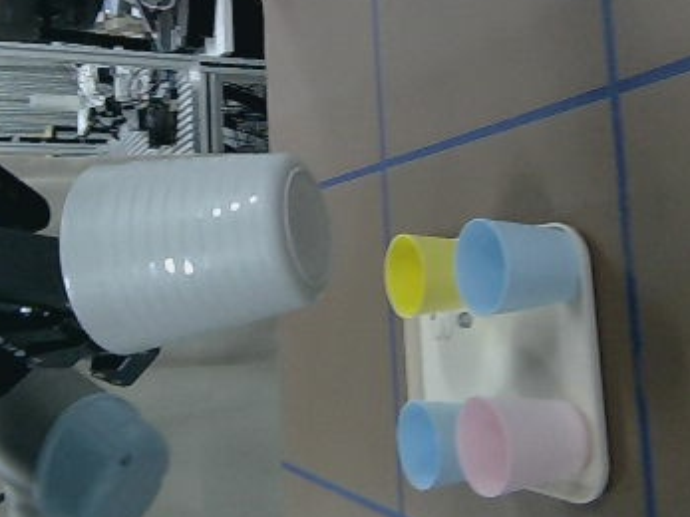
* **real length of the pink cup located at (519, 444):** 0.101 metres
* **width (the pink cup located at (519, 444)):** 0.066 metres
